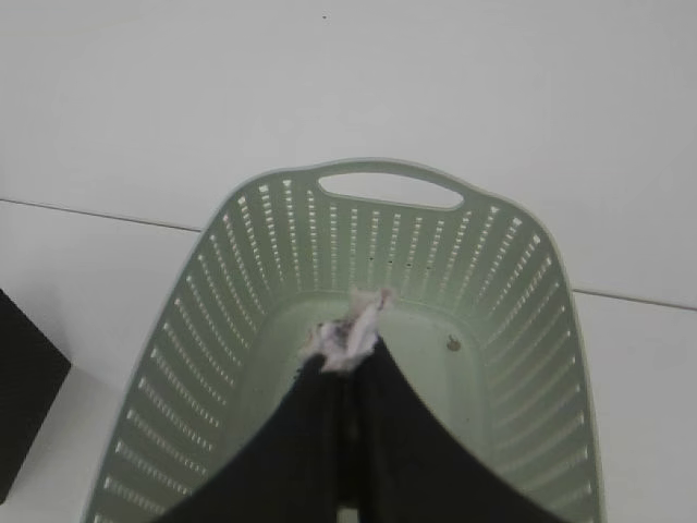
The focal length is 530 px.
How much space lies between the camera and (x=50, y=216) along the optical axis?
13.58 inches

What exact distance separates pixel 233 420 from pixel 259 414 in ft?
0.04

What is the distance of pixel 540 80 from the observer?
0.44 m

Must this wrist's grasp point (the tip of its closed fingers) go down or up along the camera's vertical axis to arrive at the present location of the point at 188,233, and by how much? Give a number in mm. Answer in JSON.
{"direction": "up", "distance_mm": 30}

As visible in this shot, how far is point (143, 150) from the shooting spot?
0.38 m

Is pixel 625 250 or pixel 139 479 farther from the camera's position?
pixel 625 250

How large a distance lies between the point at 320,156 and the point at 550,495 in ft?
0.84

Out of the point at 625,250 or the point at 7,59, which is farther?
the point at 7,59

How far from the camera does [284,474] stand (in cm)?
6.9

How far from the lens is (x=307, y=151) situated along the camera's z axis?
384mm

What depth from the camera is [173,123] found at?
398 millimetres

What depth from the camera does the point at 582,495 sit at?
181mm

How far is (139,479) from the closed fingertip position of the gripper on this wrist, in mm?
114

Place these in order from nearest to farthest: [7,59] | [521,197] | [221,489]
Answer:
1. [221,489]
2. [521,197]
3. [7,59]

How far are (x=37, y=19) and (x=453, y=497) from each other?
21.82 inches

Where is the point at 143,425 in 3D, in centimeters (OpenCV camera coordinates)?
(-7.3, 6.5, 19.1)

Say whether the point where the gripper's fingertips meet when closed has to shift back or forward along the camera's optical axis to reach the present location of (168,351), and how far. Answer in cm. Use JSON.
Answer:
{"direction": "forward", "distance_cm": 8.5}

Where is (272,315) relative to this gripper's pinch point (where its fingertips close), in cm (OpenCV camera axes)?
(-4.2, 1.6, 17.6)

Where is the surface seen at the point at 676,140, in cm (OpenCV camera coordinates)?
(24.1, -7.5, 39.8)

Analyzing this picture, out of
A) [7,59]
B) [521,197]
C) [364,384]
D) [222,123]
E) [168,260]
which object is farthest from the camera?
[7,59]

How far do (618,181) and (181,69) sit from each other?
1.129ft

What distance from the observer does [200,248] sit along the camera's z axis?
0.734 feet

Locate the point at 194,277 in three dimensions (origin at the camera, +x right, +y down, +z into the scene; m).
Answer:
(-0.065, 0.015, 0.221)

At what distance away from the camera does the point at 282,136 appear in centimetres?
39.3

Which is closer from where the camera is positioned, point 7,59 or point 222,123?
point 222,123

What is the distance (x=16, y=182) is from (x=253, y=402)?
0.23m

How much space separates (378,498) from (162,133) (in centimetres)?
37.2
